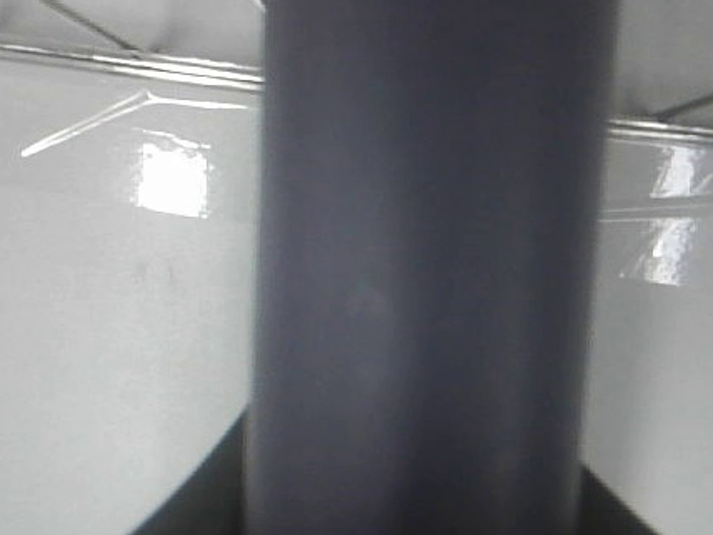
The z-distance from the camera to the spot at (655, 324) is 18.4cm.
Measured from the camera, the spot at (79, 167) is 18.8cm away.
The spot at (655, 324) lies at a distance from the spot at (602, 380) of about 1.7cm.
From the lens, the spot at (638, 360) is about 18.6cm away.
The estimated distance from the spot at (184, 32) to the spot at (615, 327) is 11.5cm.
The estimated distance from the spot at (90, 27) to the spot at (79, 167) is 3.0cm.
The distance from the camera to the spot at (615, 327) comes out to 18.5cm.
